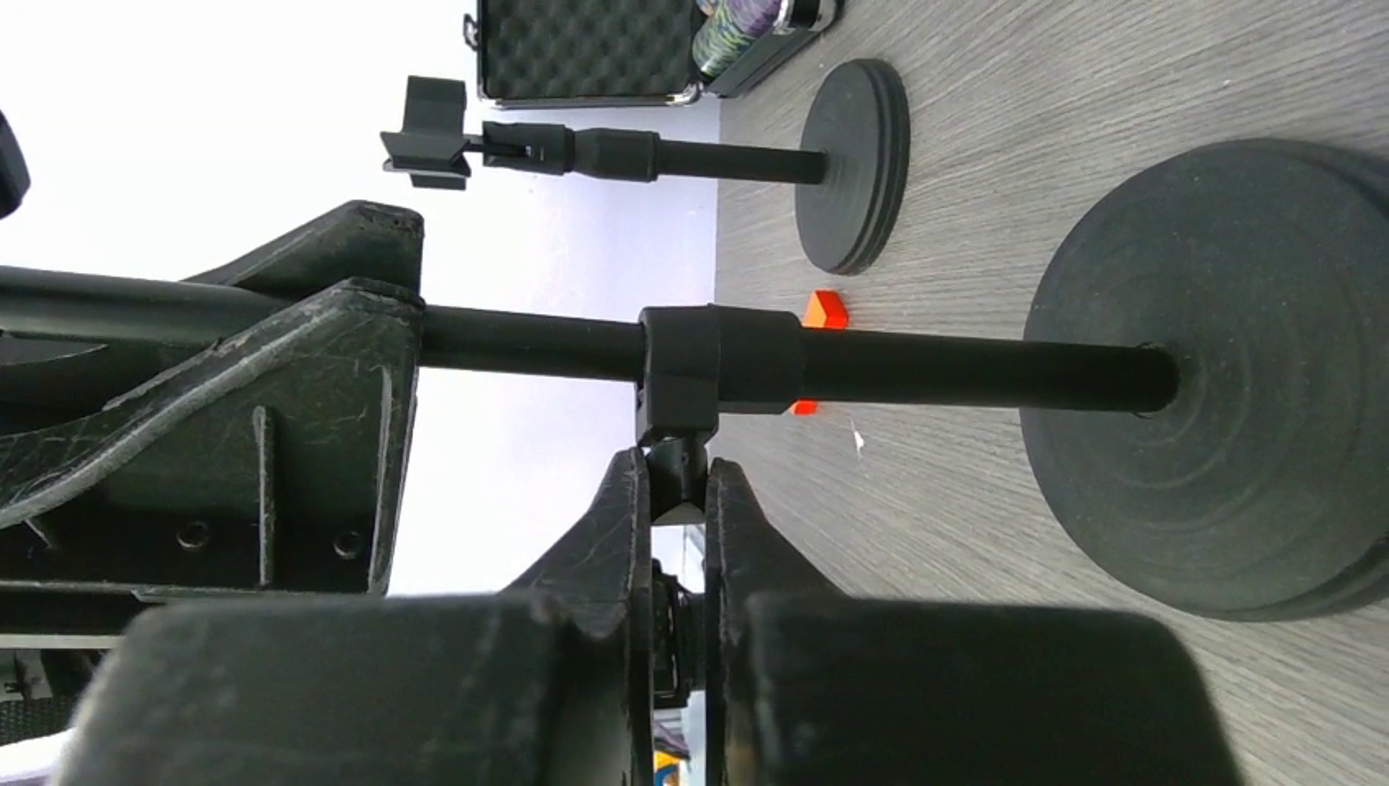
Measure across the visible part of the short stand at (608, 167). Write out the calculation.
Actual size: about 22.7 cm
Endpoints: (387, 167), (906, 167)
Size in the image = 906 - 387 = 519 px
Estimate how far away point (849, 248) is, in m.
0.353
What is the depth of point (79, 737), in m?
0.031
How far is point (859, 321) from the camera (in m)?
0.375
